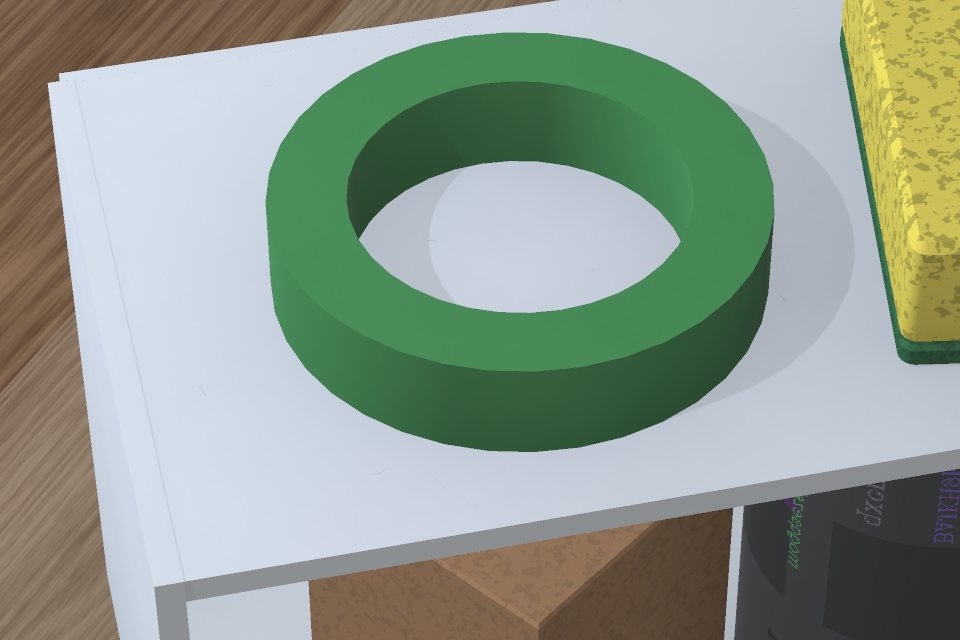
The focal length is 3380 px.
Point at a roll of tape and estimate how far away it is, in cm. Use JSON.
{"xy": [516, 356], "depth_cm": 70.3}
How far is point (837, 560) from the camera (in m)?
0.806
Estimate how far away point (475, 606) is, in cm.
79.1
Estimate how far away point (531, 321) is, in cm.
71.0
